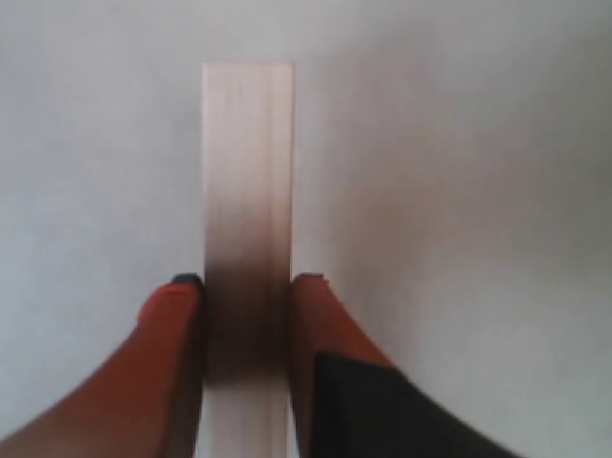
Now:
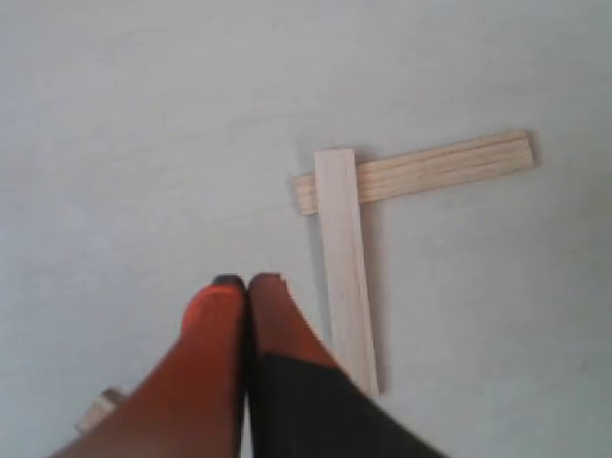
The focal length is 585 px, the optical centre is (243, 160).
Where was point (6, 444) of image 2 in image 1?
out of view
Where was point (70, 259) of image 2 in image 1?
out of view
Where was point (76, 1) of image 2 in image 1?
out of view
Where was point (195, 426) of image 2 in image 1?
on the gripper
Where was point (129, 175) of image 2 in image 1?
out of view
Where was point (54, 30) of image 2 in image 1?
out of view
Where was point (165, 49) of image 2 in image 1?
out of view
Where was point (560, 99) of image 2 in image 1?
out of view
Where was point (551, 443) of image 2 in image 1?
[316, 200]
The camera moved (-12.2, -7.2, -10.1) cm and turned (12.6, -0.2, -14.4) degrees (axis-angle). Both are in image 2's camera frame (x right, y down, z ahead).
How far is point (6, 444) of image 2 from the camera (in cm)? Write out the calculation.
In image 1: out of view, so can't triangulate
Depth ≈ 25.2 cm
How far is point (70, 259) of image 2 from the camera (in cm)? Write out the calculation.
In image 1: out of view, so can't triangulate
Depth ≈ 26.5 cm
